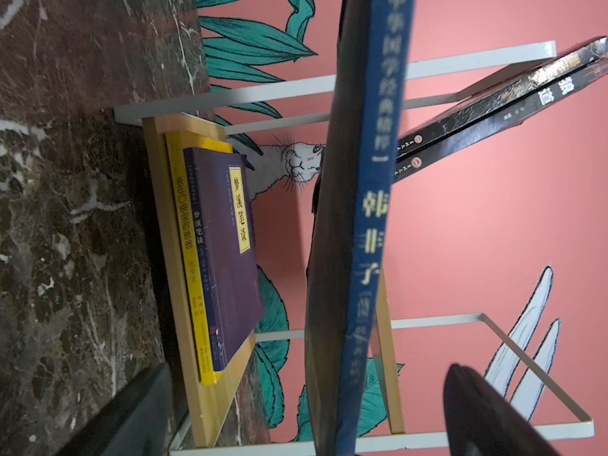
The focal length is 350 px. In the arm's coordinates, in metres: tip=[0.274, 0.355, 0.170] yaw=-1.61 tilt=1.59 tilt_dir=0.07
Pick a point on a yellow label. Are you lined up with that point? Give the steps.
Yellow label: pixel (234, 168)
Spot straight below the gripper: left of the image
Gap right in the image ≈ 0.028 m
Gap up in the image ≈ 0.309 m
Image right, in the arm's axes = (cos(yaw), sin(yaw)) = (cos(-1.61), sin(-1.61)) = (-0.039, -0.999)
Image up, in the arm's axes = (-sin(yaw), cos(yaw)) = (0.999, -0.039)
Move = gap right · image right + gap up · image up = 0.028 · (-0.039, -0.999) + 0.309 · (0.999, -0.039) = (0.308, -0.040) m
Target = tip + move = (0.274, 0.355) + (0.308, -0.040) = (0.582, 0.315) m
Distance to move = √(0.308² + (-0.040)²) = 0.311 m
Lined up (within 0.02 m)? 0.311 ≥ 0.02, so no
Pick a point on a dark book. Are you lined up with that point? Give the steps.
Dark book: pixel (513, 112)
Spot straight below the gripper: left of the image
Gap right in the image ≈ 0.000 m
Gap up in the image ≈ 0.211 m
Image right, in the arm's axes = (cos(yaw), sin(yaw)) = (cos(-1.61), sin(-1.61)) = (-0.039, -0.999)
Image up, in the arm's axes = (-sin(yaw), cos(yaw)) = (0.999, -0.039)
Move = gap right · image right + gap up · image up = 0.000 · (-0.039, -0.999) + 0.211 · (0.999, -0.039) = (0.211, -0.008) m
Target = tip + move = (0.274, 0.355) + (0.211, -0.008) = (0.485, 0.347) m
Distance to move = √(0.211² + (-0.008)²) = 0.211 m
Lined up (within 0.02 m)? 0.211 ≥ 0.02, so no
